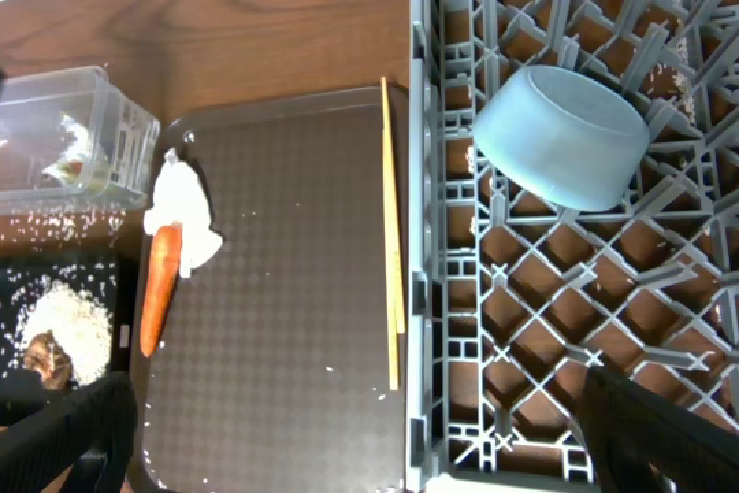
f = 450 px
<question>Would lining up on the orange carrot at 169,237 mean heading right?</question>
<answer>no</answer>
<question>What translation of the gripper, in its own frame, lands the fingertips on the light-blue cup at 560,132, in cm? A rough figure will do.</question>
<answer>Move the gripper 12 centimeters to the right, 2 centimeters up and 20 centimeters forward.</answer>
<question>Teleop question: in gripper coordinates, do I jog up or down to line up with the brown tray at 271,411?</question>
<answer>In the gripper's frame, the vertical direction toward the brown tray at 271,411 is down.</answer>
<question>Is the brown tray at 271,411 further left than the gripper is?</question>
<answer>yes</answer>
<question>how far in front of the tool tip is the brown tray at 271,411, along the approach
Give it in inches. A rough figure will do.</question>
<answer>9 inches more.</answer>
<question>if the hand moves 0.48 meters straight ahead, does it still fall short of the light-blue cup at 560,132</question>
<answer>no</answer>
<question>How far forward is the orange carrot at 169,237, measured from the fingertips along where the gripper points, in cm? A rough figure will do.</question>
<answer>Approx. 35 centimeters.</answer>
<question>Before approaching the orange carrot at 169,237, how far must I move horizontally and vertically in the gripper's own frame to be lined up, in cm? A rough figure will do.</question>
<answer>Aligning the claw with the orange carrot at 169,237 in the gripper's own frame takes 19 centimeters to the left and 11 centimeters down.</answer>
